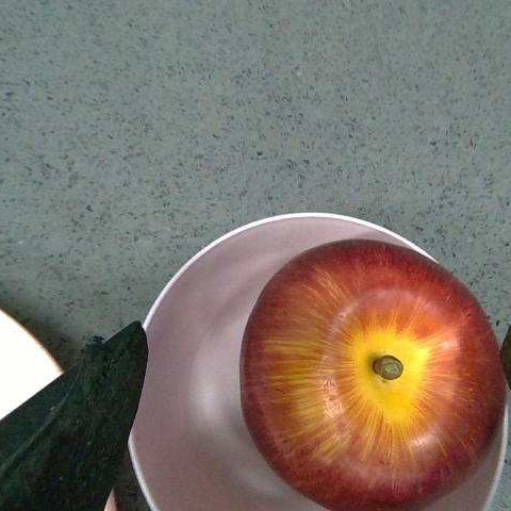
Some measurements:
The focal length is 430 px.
(1) How far left or right should I steer the arm to line up with the apple?
Solution: right: 1.2 cm
(2) to reach the bowl at pixel (198, 462) the gripper should move how much each direction in its frame
Solution: left: 3.8 cm; down: 6.3 cm; forward: 1.0 cm
(3) In the eye-in-hand camera, how far vertically is the apple from the gripper's approach line?
Solution: down: 0.9 cm
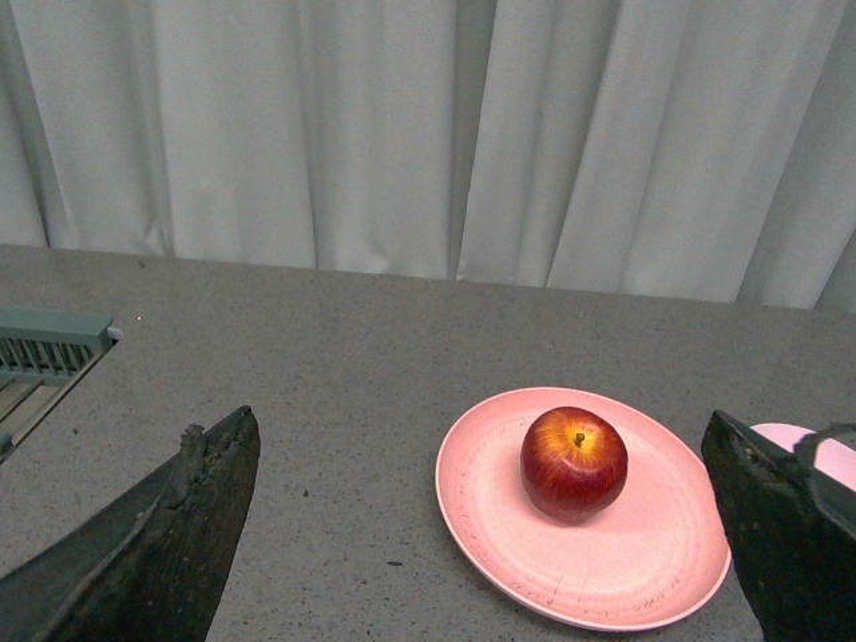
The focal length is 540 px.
(4) How far left or right should I steer the arm to line up with the apple?
Solution: right: 9.4 cm
(5) to reach the plate at pixel (644, 565) the gripper should move how much each direction in its frame
Solution: right: 14.8 cm; down: 27.6 cm; forward: 17.0 cm
(6) In the eye-in-hand camera, how far vertically is the apple from the gripper's approach line?
Solution: down: 20.1 cm
